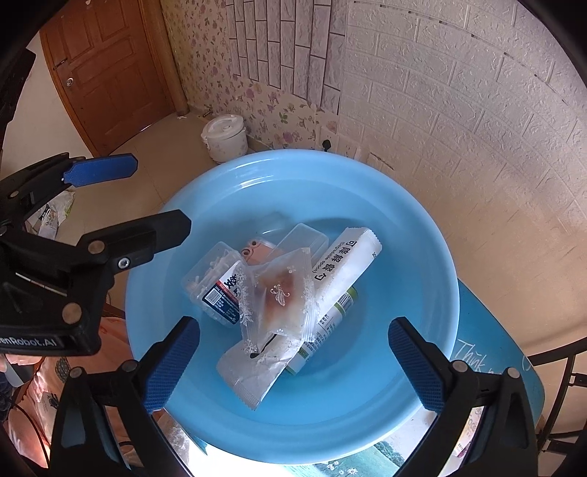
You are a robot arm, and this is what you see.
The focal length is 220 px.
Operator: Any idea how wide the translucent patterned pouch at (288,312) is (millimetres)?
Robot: Best guess: 36mm.
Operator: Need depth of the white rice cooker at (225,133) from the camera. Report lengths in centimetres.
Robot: Somewhere near 104.3cm.
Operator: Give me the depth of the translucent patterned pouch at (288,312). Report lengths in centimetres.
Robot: The camera is 14.7cm from the translucent patterned pouch at (288,312).
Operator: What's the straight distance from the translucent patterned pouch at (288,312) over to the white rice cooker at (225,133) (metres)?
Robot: approx 1.177m
